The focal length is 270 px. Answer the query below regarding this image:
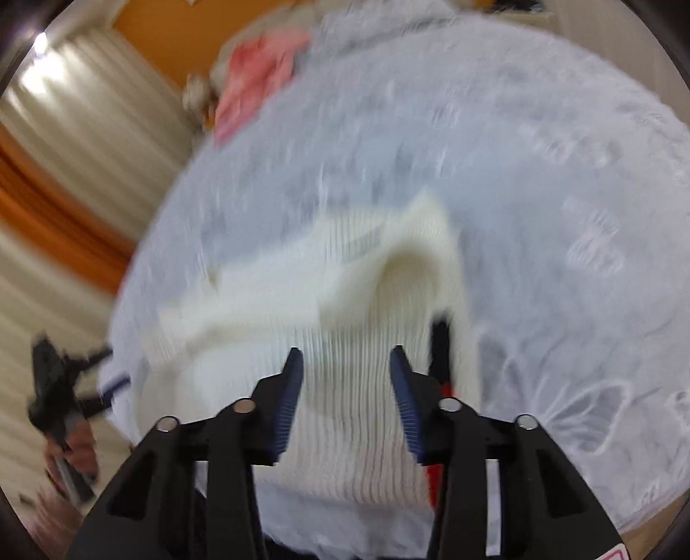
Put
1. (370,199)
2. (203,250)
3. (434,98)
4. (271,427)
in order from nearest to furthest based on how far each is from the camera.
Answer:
(271,427), (370,199), (434,98), (203,250)

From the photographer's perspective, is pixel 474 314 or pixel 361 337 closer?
pixel 474 314

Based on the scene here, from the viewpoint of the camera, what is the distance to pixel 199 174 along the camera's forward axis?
2.657ft

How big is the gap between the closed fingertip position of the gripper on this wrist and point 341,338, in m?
0.097

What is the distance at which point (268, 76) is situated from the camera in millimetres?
1014

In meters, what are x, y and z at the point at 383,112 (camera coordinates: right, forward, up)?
(0.065, 0.398, 0.315)

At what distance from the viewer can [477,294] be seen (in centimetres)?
19.3

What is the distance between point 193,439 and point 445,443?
7.8cm

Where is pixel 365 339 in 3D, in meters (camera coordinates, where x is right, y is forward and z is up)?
(0.015, 0.215, -0.040)

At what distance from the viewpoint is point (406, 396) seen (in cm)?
8.9

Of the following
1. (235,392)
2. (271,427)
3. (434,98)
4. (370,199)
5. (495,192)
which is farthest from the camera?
(434,98)

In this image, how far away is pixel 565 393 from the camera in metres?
0.126

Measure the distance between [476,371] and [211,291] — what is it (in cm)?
35.8

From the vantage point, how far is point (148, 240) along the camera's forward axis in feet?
2.594

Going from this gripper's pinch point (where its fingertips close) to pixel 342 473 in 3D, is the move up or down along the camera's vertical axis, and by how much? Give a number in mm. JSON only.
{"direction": "down", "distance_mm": 100}

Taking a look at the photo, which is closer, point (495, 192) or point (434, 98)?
point (495, 192)

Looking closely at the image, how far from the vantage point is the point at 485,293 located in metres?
0.189

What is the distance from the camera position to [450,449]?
61 mm

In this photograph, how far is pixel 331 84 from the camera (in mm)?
640

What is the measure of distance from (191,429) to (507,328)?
7.77 inches

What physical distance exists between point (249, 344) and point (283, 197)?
0.238 metres

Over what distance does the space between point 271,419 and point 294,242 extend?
27.3 cm

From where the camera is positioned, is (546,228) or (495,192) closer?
(546,228)

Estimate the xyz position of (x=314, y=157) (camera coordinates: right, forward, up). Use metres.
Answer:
(-0.055, 0.417, 0.226)

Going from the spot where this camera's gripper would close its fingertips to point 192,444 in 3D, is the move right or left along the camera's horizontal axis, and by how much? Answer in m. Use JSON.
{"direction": "left", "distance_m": 0.049}

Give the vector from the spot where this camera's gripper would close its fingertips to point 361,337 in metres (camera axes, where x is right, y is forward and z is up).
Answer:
(0.011, 0.088, -0.002)

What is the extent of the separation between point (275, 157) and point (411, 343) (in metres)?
0.488
